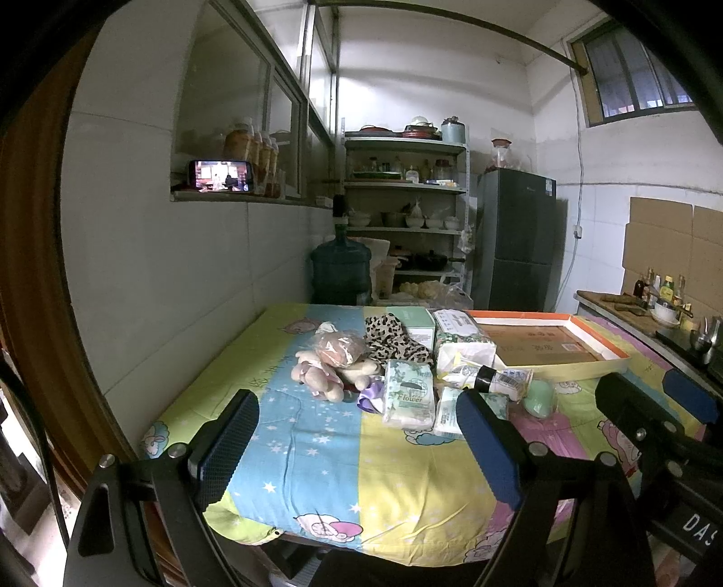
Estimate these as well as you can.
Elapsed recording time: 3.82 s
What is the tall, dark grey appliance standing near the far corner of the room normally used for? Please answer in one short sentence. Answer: It is normally used for keeping food and drinks cold.
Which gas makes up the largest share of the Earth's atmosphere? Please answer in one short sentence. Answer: Nitrogen makes up the largest share of the Earth's atmosphere.
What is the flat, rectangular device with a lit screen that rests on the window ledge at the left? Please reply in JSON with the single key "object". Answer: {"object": "smartphone"}
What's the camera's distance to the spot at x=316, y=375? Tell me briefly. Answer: About 11.5 inches from the camera.
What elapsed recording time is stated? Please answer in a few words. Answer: 3.82 seconds
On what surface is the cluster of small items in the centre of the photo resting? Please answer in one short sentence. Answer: The items are resting on a table covered with a colourful, cartoon-patterned cloth.
